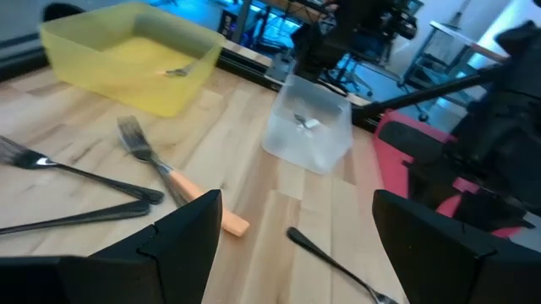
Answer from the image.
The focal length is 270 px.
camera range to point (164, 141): 356 millimeters.
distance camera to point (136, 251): 60 millimeters.
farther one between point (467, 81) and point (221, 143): Point (467, 81).
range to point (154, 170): 315 millimeters.
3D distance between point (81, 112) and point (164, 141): 107 millimeters.
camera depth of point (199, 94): 474 millimeters.
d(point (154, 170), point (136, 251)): 276 millimeters.
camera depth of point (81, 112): 341 millimeters.
